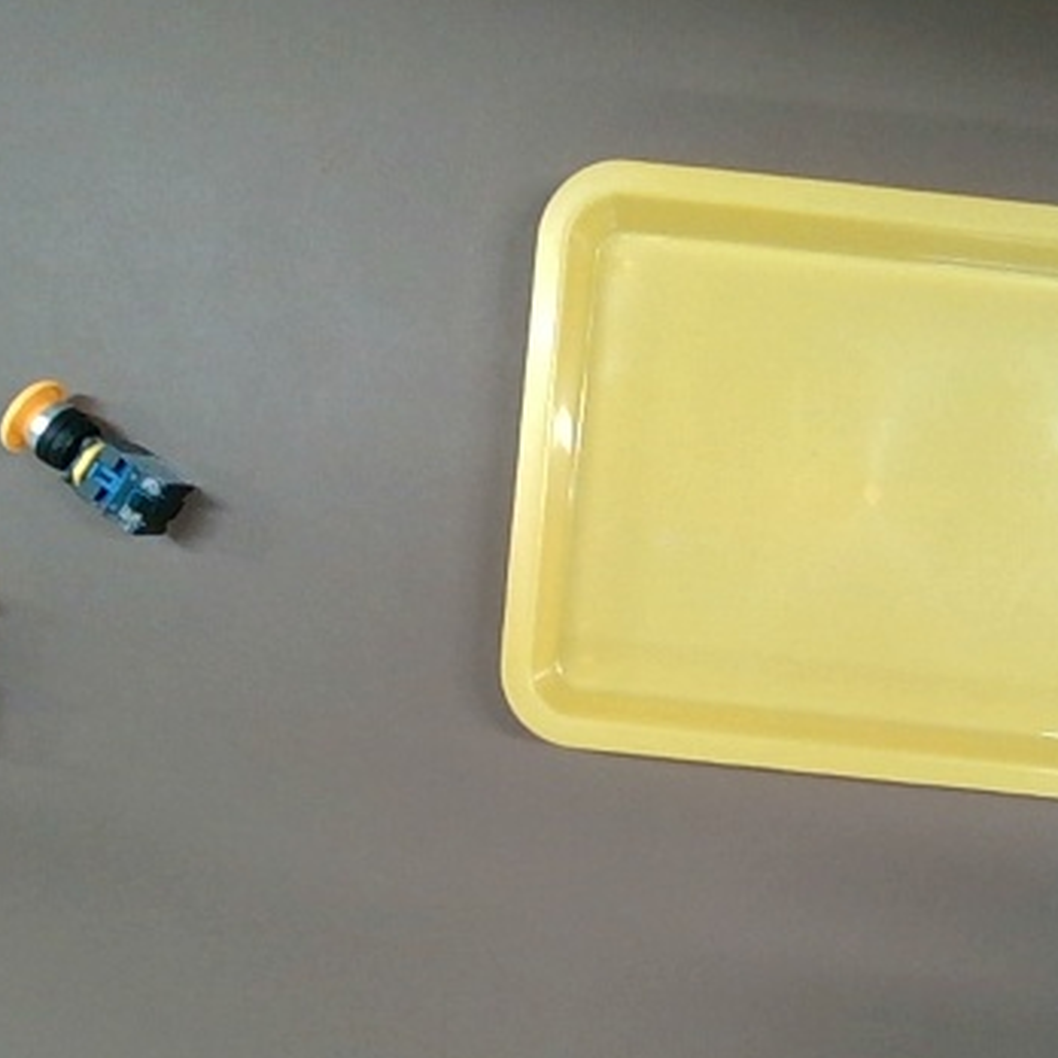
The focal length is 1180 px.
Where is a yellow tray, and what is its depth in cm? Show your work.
Pixel: (886, 475)
Edges: (854, 776), (916, 192)
Size in the image = sqrt((916 - 854)^2 + (776 - 192)^2) = 587 px
Actual size: about 26.7 cm
Depth = focal length * actual size / size in the image = 1180 * 26.7 / 587 = 53.7 cm
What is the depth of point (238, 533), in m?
0.570
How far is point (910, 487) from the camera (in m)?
0.562
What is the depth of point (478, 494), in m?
0.565
